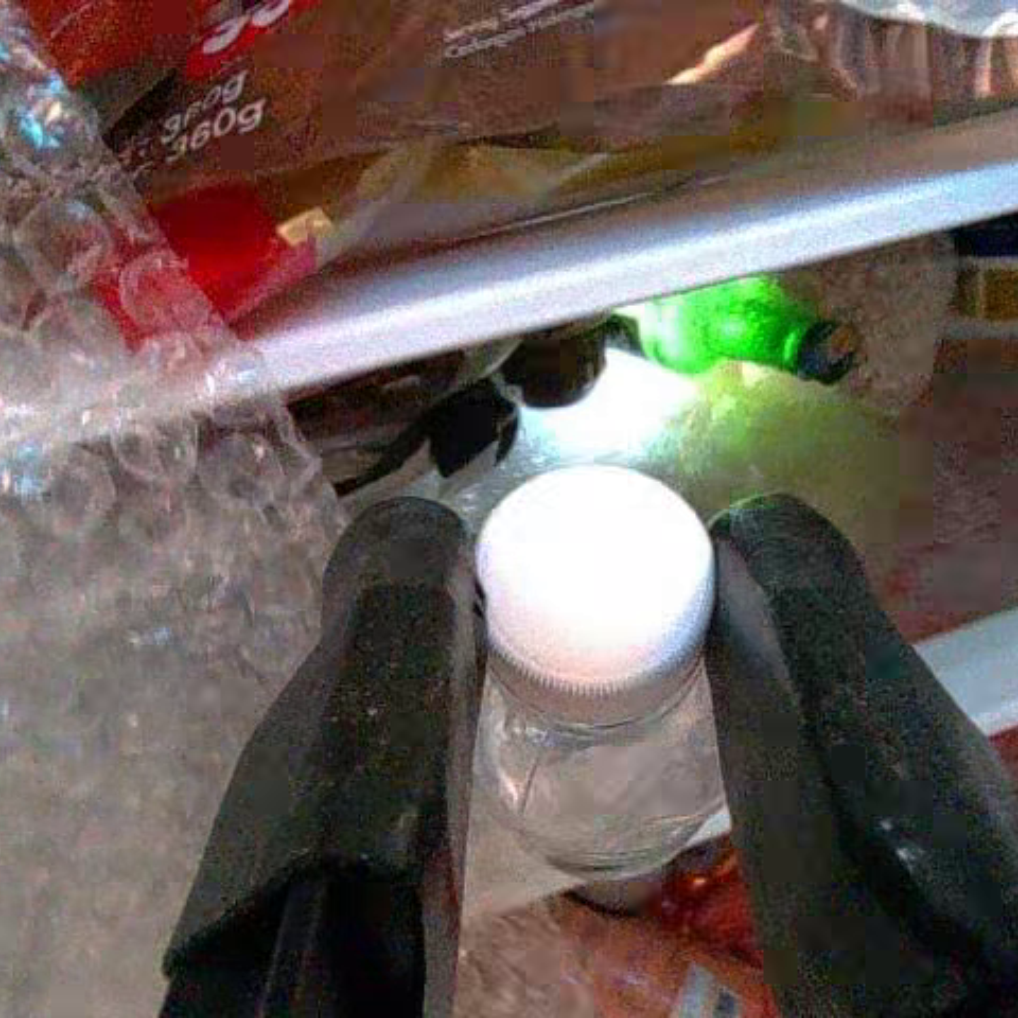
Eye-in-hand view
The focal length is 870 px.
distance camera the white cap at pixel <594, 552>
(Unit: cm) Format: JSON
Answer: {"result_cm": 9.4}
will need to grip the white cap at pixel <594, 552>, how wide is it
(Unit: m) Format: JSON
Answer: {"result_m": 0.024}
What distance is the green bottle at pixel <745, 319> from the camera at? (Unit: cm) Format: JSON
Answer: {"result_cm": 46.7}
